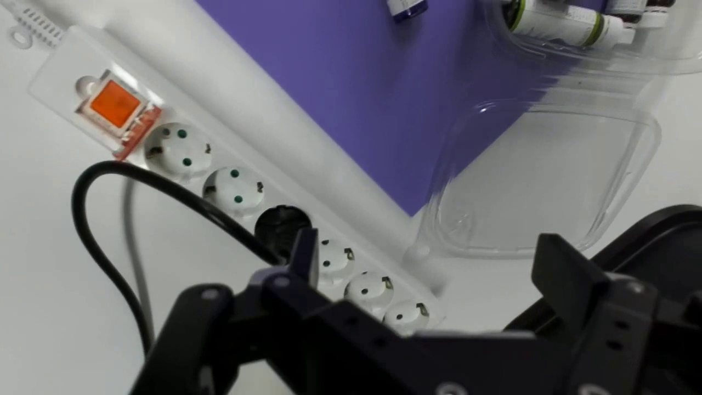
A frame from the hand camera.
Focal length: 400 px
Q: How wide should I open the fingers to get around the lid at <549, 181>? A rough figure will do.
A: roughly 13cm
